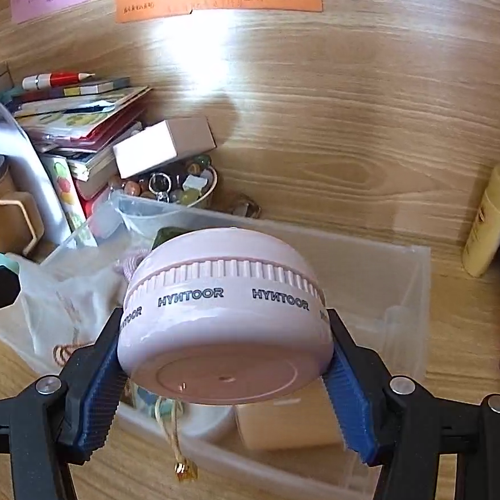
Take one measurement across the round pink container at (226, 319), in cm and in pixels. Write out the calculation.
Actual size ≈ 5.6 cm
Edges: (121, 322), (325, 310)
Size in the image = √((325 - 121)² + (322 - 310)²) = 204 px
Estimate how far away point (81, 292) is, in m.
0.19
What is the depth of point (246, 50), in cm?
28.8
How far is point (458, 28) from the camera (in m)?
0.20
